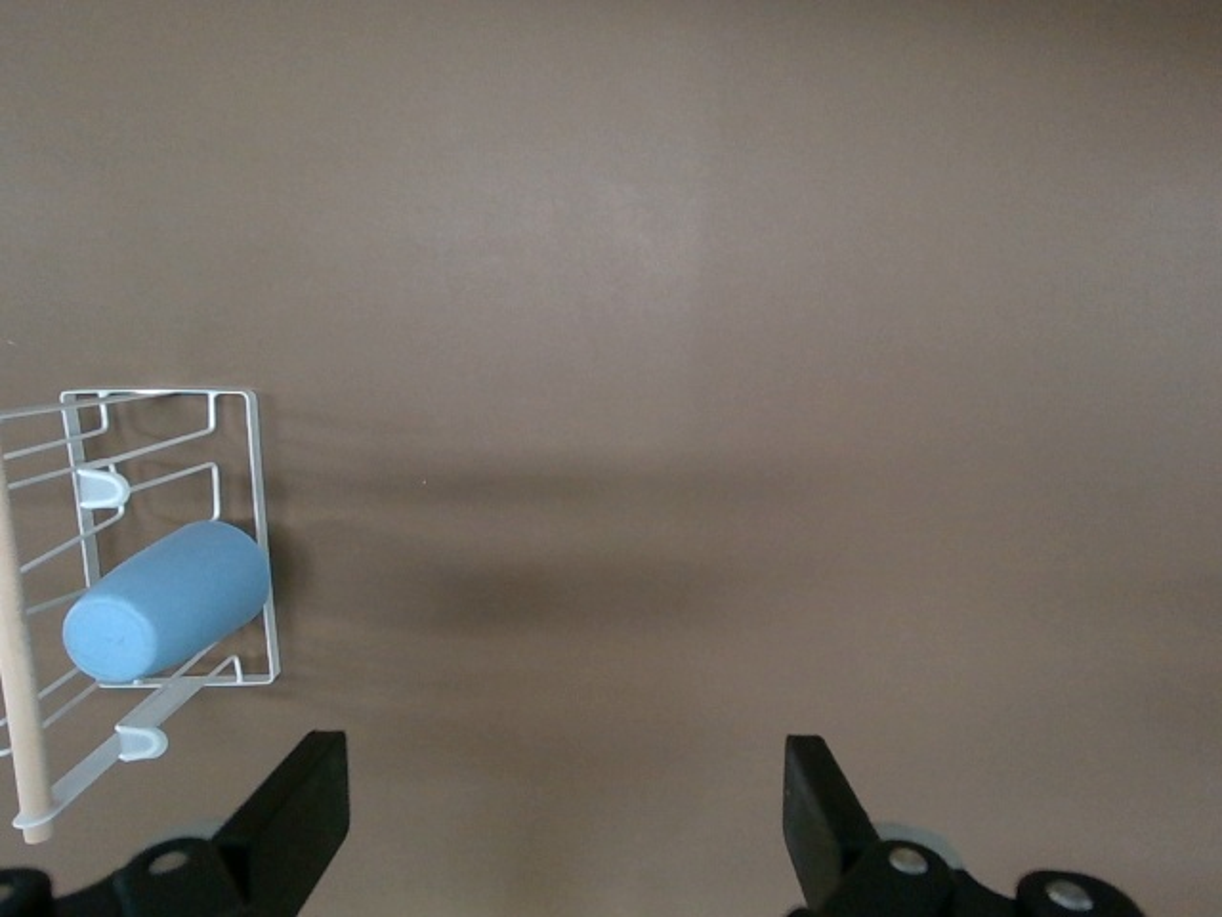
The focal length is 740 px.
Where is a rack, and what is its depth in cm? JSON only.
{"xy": [83, 501], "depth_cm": 39.6}
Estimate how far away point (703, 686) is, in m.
0.60
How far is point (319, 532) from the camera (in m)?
0.56
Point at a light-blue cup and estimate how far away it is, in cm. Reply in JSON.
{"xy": [197, 583], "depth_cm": 44.9}
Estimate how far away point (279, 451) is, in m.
0.54
